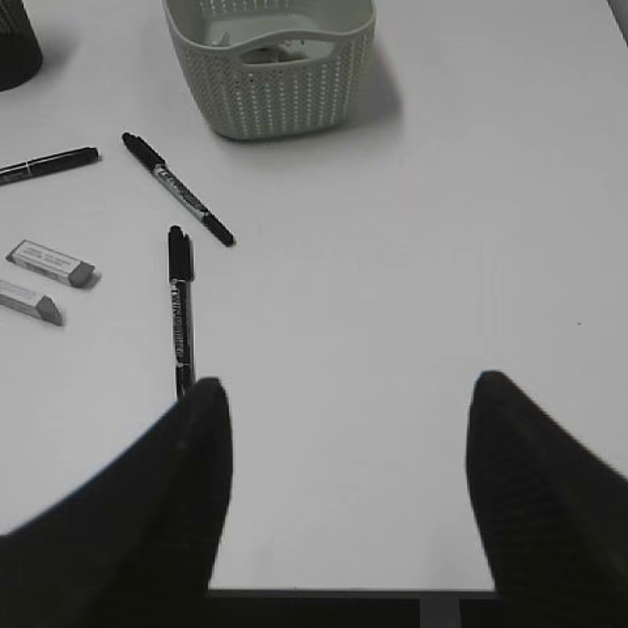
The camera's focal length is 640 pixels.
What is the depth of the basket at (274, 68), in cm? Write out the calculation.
Physical size ≈ 13.3 cm
Opposite edges: (182, 69), (364, 69)
Size in pixels = 364 - 182 = 182 px
Depth = focal length × physical size / size in pixels = 640 × 13.3 / 182 = 46.8 cm
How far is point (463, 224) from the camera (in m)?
0.468
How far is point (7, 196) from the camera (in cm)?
47.0
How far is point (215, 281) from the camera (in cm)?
42.9
